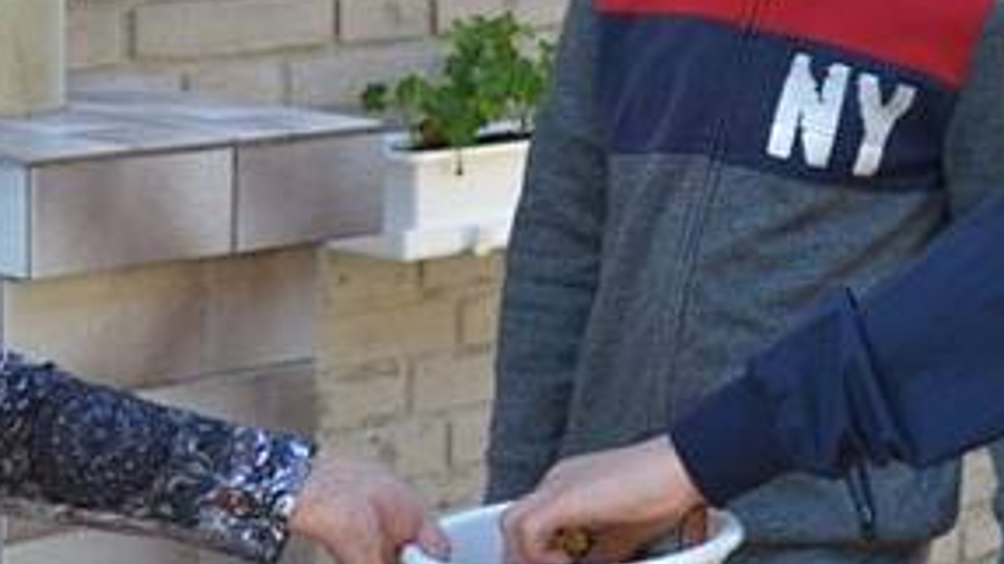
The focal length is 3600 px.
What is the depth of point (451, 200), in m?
4.762
